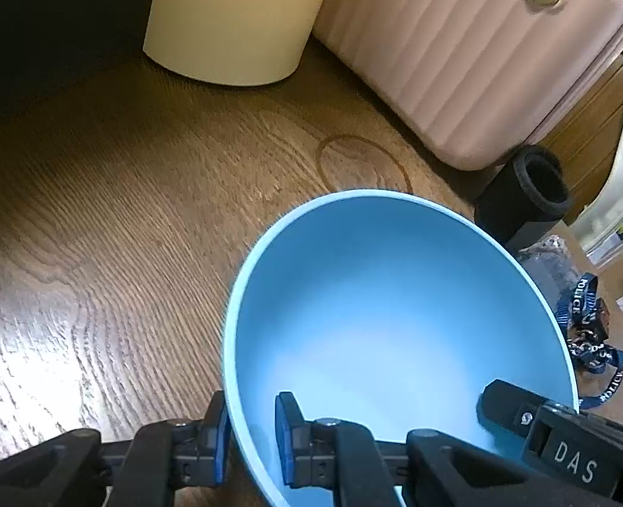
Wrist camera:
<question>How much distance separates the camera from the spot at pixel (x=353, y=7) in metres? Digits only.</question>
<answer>0.335</answer>
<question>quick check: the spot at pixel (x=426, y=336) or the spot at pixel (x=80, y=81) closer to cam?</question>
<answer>spot at pixel (x=426, y=336)</answer>
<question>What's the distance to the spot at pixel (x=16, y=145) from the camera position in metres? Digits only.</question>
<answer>0.232</answer>
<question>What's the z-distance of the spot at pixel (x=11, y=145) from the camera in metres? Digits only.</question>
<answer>0.231</answer>
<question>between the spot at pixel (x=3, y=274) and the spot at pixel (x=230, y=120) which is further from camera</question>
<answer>spot at pixel (x=230, y=120)</answer>
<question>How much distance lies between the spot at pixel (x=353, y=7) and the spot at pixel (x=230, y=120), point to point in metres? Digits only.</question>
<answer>0.153</answer>
